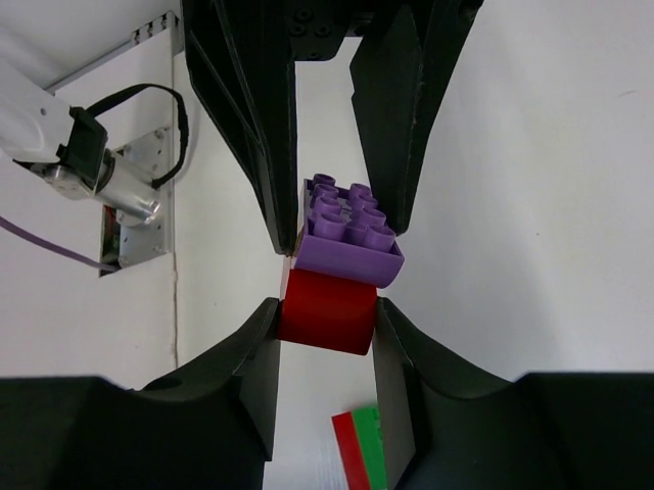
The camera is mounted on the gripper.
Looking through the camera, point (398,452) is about 9 cm away.
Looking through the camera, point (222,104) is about 13 cm away.
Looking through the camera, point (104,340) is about 52 cm away.
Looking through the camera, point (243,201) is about 50 cm away.
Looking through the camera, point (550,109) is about 38 cm away.
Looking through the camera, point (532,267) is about 35 cm away.
